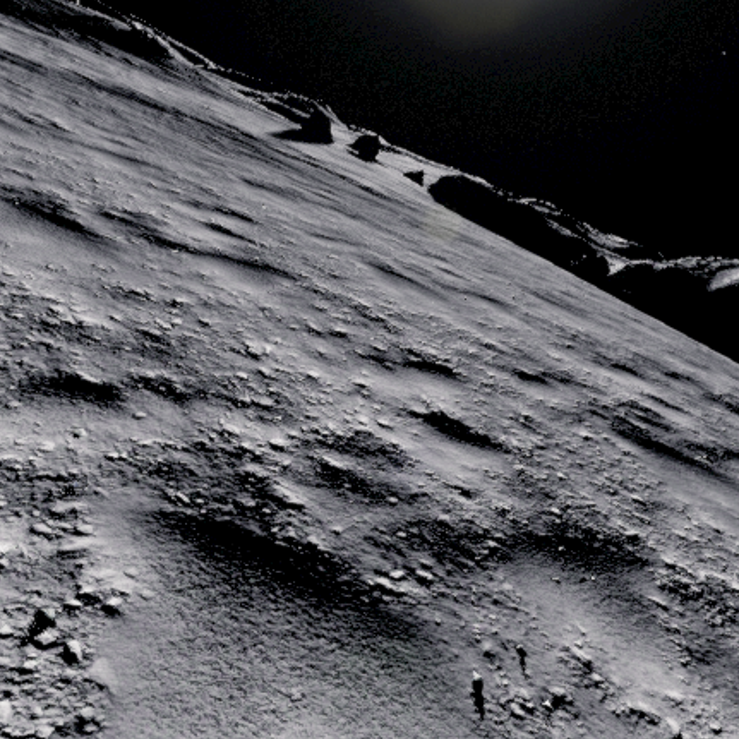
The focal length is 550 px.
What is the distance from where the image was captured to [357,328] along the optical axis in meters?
5.10

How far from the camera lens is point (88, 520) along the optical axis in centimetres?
217

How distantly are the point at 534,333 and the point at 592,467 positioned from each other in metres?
3.58

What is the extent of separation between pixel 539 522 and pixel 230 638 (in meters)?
1.90

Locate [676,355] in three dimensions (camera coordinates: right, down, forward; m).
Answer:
(5.97, -0.28, 10.04)

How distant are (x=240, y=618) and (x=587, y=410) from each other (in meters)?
4.16

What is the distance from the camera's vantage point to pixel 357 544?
2.52 m

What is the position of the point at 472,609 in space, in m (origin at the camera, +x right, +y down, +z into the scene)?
(0.45, 1.01, 2.38)

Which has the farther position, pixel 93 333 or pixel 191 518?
pixel 93 333

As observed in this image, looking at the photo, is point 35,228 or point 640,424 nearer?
point 35,228

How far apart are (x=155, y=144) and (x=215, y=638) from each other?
10.4m

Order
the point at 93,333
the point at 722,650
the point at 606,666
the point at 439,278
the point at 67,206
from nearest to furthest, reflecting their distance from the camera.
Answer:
the point at 606,666, the point at 722,650, the point at 93,333, the point at 67,206, the point at 439,278

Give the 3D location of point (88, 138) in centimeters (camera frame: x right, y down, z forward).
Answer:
(-427, -360, 873)

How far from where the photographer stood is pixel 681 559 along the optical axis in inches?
130

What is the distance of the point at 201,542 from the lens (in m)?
2.24

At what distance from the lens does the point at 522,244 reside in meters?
25.1

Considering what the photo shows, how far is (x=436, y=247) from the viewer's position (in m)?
11.2

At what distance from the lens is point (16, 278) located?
370 centimetres

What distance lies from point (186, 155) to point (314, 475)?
9.44 m

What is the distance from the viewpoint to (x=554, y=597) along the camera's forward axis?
2.62m

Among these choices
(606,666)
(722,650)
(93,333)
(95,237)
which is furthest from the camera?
(95,237)

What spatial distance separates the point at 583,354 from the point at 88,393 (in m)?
6.33

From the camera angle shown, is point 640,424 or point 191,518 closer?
point 191,518
